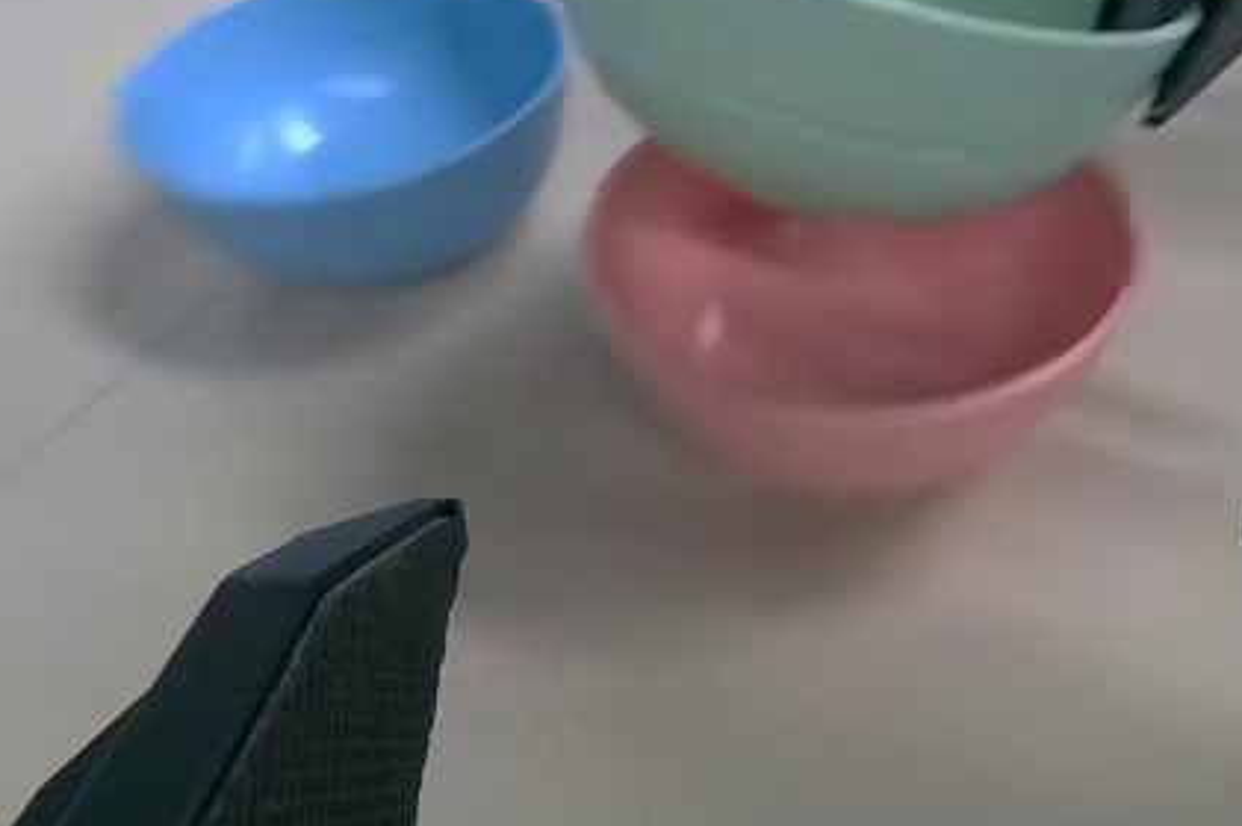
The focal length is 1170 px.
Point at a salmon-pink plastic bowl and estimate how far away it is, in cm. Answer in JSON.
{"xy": [854, 355], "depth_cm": 30.4}
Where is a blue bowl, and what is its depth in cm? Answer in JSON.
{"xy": [349, 125], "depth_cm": 39.5}
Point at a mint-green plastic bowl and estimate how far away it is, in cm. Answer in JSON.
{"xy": [833, 7], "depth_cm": 19.8}
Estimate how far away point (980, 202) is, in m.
0.240
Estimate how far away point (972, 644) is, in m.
0.256
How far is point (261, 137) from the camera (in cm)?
38.2
